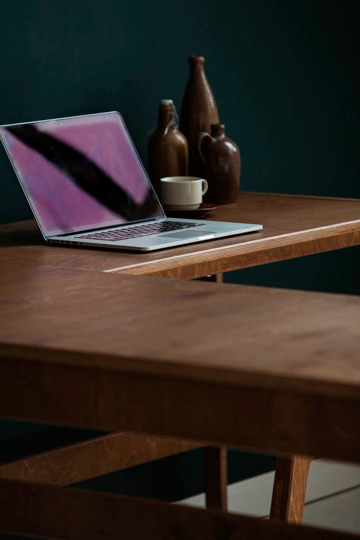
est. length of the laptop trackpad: 10 cm
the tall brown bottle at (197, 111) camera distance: 272 cm
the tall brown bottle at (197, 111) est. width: 8 cm
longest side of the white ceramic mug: 9 cm
